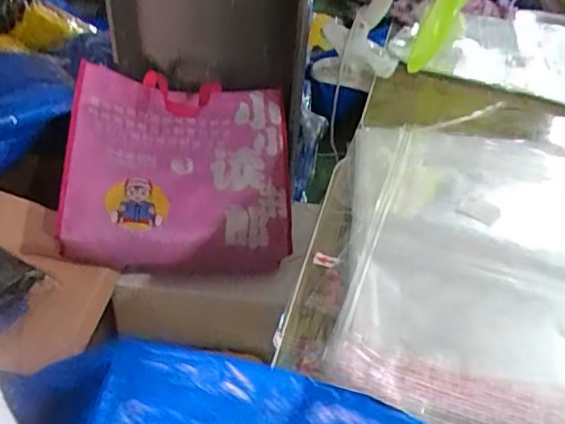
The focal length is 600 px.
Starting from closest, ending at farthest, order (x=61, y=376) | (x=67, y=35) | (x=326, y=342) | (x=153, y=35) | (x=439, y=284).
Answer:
(x=61, y=376) → (x=326, y=342) → (x=439, y=284) → (x=153, y=35) → (x=67, y=35)

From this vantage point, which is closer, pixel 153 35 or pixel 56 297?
pixel 56 297

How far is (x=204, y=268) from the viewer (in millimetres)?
856

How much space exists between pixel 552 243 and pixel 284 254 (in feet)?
1.166

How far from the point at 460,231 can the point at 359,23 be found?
1.142 feet

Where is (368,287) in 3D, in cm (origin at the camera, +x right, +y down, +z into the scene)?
(8.2, 7.1, 56.4)

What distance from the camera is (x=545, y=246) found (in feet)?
2.303

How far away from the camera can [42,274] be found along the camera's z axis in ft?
2.536

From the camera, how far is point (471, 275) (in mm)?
589

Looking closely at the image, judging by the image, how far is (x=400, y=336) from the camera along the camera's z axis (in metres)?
0.516

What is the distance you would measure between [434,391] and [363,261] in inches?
5.82

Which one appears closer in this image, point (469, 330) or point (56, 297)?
point (469, 330)

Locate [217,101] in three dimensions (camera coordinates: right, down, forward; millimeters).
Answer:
(-102, -173, 932)

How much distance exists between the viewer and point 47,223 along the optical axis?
2.816 feet

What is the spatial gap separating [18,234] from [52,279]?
4.43 inches

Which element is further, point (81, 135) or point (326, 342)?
point (81, 135)

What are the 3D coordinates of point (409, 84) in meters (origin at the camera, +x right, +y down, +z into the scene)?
(0.183, -0.184, 0.858)

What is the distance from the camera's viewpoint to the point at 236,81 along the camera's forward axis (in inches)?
40.85

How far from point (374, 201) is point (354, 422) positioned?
0.347 m

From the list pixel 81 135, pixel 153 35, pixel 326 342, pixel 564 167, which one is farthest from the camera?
pixel 153 35

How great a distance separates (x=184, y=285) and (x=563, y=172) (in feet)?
1.728

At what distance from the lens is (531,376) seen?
502mm

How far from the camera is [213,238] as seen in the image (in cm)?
84.7
